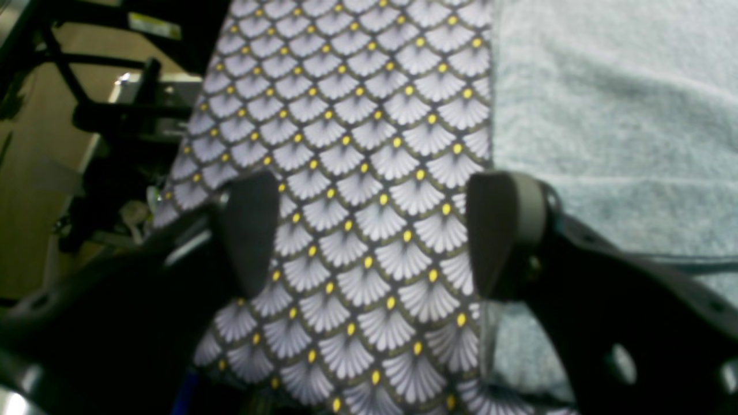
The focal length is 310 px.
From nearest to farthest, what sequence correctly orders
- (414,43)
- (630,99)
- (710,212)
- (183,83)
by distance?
(710,212) < (630,99) < (414,43) < (183,83)

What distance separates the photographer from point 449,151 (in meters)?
0.191

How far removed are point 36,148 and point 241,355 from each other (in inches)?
75.16

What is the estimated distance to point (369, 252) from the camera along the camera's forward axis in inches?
7.29

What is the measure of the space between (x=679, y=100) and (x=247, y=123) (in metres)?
0.269

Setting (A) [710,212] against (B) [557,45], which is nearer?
(A) [710,212]

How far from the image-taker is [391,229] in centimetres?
18.6

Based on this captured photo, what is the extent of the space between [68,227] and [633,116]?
1.247 meters

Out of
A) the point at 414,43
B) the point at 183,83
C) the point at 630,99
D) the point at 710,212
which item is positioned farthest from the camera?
the point at 183,83

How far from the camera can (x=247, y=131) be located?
23.8 cm

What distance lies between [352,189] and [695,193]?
17.0 cm

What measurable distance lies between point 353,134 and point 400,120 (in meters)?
0.033

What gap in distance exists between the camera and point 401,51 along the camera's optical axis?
0.221 meters

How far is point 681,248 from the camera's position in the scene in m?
0.134

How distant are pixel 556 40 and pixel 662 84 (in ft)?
0.204

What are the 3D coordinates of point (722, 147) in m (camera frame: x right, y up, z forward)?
(0.168, 0.030, 0.148)

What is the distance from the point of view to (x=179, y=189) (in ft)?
0.782

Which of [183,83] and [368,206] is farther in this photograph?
[183,83]

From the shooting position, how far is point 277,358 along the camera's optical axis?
18.1 centimetres

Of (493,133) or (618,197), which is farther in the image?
(493,133)

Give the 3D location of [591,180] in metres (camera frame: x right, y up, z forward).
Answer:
(0.105, 0.015, 0.151)

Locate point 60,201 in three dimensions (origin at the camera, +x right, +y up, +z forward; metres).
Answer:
(-1.225, 0.035, 1.203)

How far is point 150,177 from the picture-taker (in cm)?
80.7
